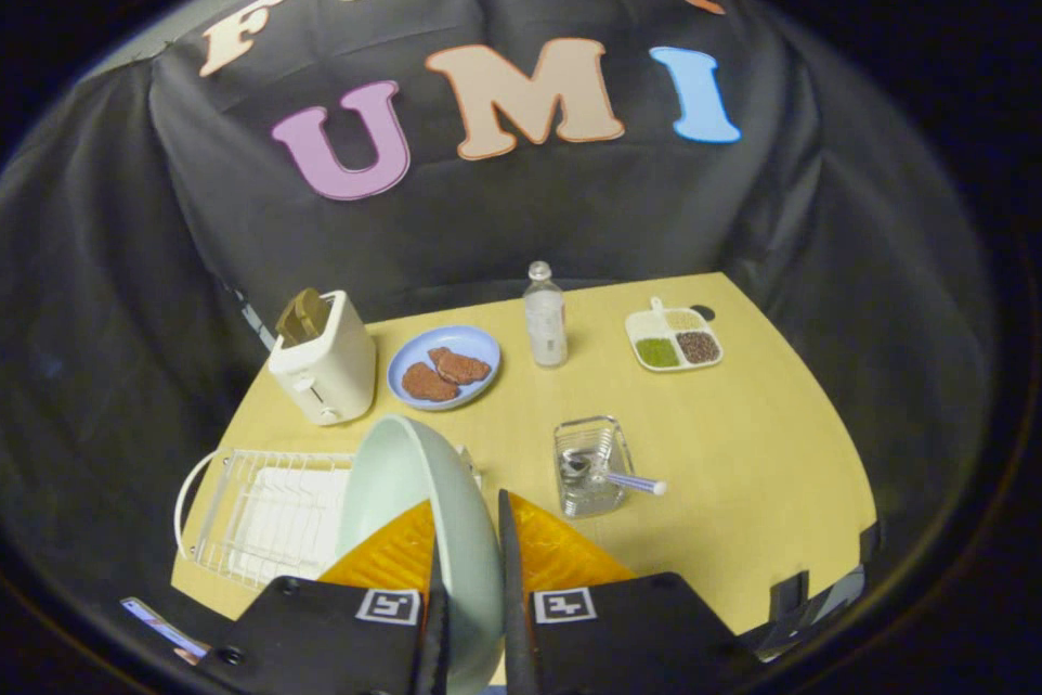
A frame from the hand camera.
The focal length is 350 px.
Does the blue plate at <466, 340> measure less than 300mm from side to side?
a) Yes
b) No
a) Yes
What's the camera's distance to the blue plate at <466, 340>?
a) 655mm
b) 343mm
a) 655mm
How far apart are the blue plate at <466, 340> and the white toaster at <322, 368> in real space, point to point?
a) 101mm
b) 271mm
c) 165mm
b) 271mm
